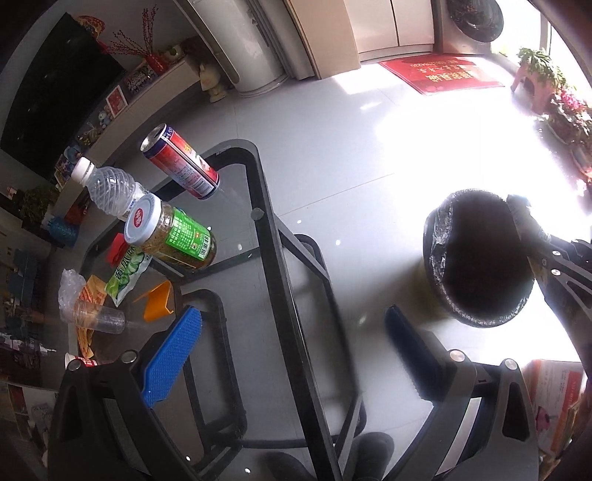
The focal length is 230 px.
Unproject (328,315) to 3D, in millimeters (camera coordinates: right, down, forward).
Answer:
(107, 203, 643)

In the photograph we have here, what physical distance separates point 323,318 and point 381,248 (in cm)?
27.6

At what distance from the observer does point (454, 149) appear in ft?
2.213

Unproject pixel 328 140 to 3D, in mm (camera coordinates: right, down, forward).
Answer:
(155, -453, 882)

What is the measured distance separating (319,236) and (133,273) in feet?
1.857

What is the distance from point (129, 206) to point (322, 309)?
22.51 inches

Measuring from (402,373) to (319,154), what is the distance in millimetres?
841

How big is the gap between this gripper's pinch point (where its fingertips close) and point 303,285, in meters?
0.581

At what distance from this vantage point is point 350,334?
0.603 meters

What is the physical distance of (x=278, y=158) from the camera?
0.937 meters

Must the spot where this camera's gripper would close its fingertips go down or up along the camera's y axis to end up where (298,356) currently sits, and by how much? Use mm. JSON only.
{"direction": "down", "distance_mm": 78}

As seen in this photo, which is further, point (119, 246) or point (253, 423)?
point (253, 423)

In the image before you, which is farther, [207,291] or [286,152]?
[286,152]

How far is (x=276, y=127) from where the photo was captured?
3.371 feet

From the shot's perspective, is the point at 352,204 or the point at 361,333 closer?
the point at 361,333

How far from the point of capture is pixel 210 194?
333 millimetres

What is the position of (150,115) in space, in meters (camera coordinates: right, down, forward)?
(-1.071, -0.989, 1.258)

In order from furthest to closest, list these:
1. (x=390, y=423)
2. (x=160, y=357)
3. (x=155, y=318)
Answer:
(x=390, y=423), (x=155, y=318), (x=160, y=357)

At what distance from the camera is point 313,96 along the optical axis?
1.033 m

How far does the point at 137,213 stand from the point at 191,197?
0.578ft

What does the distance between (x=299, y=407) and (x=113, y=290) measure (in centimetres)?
35.8

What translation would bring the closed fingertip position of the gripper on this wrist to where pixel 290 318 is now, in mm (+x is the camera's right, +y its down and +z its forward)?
(-2, 41, 101)

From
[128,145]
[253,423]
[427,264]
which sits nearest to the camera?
[427,264]

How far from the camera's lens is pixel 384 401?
0.495 meters

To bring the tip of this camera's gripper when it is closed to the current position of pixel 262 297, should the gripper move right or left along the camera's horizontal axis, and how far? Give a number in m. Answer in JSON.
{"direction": "left", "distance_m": 0.035}

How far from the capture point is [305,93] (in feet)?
3.509

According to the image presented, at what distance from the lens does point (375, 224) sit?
0.692 meters
